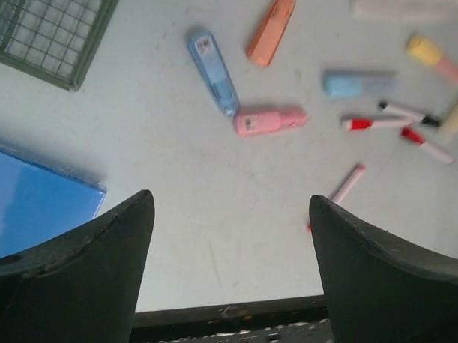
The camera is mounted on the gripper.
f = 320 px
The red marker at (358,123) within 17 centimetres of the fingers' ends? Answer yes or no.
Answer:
no
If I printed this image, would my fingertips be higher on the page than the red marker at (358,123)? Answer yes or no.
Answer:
no
